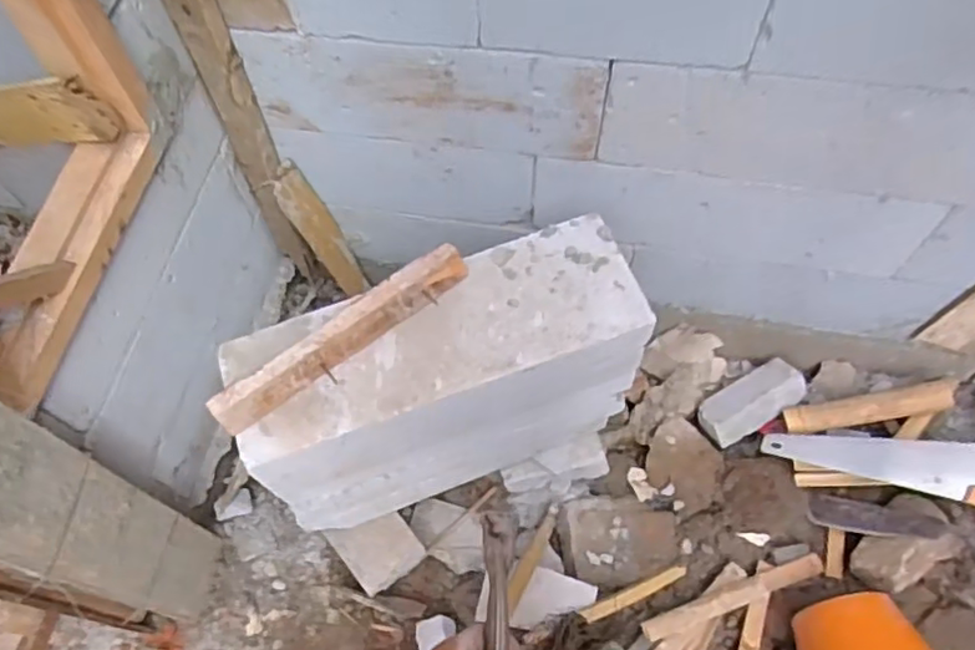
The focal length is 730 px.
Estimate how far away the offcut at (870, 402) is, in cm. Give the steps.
Edges: (784, 424), (955, 392)
Actual size ≈ 32.9 cm
Apparent size = √((955 − 784)² + (424 − 392)²) = 174 px
Distance from the camera = focal length × actual size ÷ apparent size = 730 × 32.9 ÷ 174 = 138.0 cm
